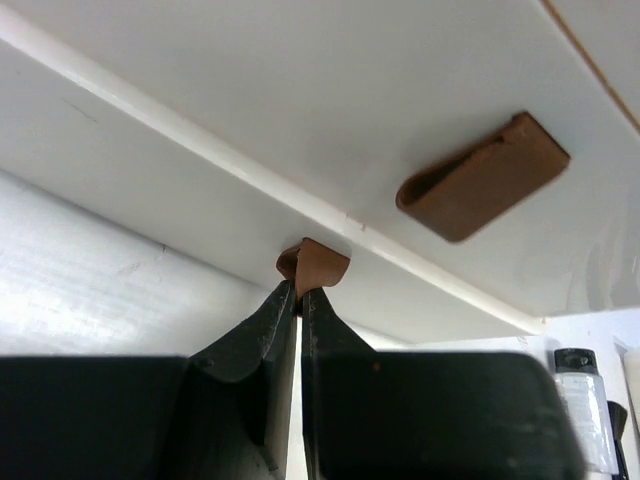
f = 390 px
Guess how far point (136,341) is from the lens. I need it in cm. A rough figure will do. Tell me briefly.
From the lens, point (136,341) is about 16 centimetres away.
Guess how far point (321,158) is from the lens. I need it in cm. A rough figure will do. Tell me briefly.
From the lens, point (321,158) is about 11 centimetres away.
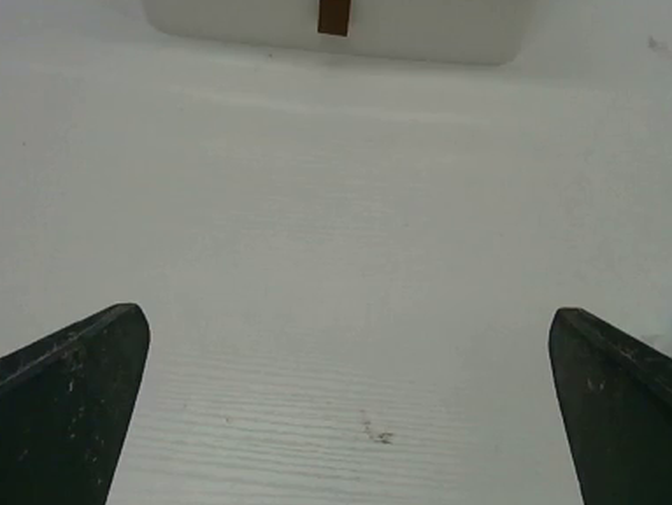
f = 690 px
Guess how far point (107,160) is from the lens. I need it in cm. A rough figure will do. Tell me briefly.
From the lens, point (107,160) is about 44 centimetres away.
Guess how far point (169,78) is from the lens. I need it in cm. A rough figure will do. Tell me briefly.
From the lens, point (169,78) is about 47 centimetres away.
